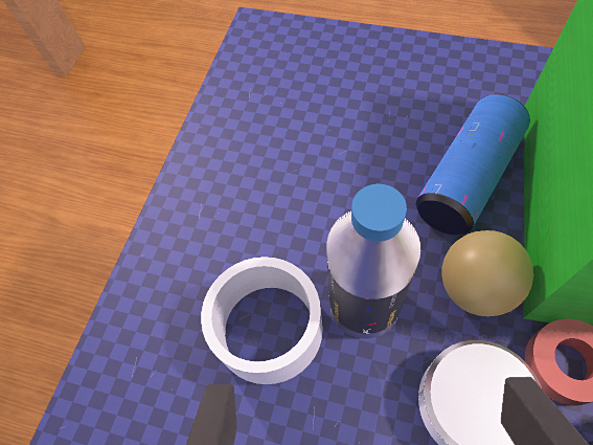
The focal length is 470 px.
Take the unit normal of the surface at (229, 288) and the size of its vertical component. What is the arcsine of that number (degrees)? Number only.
0

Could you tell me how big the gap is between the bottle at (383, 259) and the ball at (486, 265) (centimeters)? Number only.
3

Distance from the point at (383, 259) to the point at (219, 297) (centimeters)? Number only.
15

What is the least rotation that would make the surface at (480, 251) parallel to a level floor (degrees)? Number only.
23

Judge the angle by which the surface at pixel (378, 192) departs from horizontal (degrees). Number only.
0

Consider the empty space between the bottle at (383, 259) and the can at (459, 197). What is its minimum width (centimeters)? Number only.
6

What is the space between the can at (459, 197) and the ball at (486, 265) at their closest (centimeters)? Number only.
1

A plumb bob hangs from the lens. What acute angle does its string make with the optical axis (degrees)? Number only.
29

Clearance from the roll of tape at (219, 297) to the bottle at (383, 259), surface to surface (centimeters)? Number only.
1

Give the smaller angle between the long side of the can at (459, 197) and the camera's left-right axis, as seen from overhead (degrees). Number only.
57

